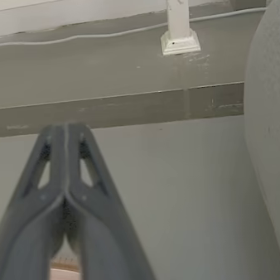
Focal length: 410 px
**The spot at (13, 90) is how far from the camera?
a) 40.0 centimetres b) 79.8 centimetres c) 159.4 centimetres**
b

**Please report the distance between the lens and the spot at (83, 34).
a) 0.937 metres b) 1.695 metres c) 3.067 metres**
a

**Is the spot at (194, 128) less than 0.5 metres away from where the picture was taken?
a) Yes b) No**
b

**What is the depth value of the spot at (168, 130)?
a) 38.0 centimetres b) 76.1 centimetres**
b

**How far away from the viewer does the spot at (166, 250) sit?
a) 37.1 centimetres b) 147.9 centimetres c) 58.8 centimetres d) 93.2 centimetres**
c

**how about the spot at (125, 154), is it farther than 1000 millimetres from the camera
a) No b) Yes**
a

